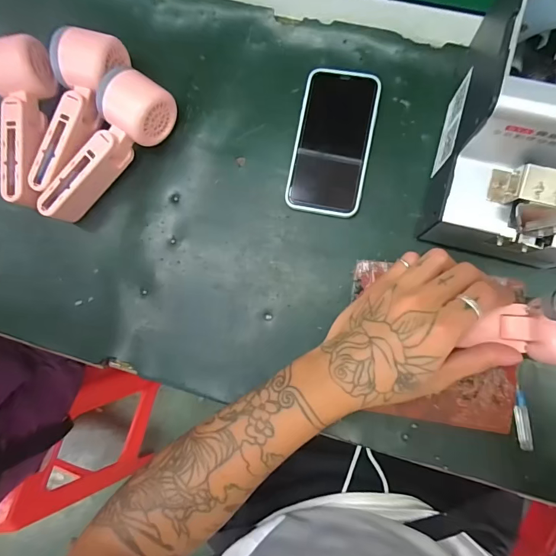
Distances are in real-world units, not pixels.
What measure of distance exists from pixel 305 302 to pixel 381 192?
13.2cm

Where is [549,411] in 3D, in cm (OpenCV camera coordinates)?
(24.3, 11.9, 33.3)

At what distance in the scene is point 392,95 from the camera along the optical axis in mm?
386

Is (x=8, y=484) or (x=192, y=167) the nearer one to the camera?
(x=192, y=167)

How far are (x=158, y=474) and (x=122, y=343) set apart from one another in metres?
0.141

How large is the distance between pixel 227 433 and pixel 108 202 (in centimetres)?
26.7

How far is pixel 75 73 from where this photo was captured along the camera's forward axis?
15.02 inches

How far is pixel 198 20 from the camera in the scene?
0.412 metres

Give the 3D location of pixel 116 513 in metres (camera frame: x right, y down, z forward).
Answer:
(-0.129, 0.189, 0.312)

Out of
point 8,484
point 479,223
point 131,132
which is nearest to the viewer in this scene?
point 479,223

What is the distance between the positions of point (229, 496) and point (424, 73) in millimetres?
431

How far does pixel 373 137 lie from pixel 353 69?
0.239ft

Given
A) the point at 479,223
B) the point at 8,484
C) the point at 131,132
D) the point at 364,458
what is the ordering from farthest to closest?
the point at 8,484, the point at 364,458, the point at 131,132, the point at 479,223

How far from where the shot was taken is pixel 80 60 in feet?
1.219

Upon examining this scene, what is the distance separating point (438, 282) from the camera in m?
0.278

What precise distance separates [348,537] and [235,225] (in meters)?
0.340

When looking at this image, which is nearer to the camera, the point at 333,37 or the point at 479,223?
the point at 479,223

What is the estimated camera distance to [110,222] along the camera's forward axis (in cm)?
41.4

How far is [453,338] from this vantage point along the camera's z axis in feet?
0.850

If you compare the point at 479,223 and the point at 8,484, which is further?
the point at 8,484

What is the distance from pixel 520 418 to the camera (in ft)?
1.116

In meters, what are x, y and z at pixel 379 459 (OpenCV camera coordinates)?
(0.124, 0.222, 0.463)

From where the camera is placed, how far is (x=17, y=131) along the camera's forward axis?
38.4cm
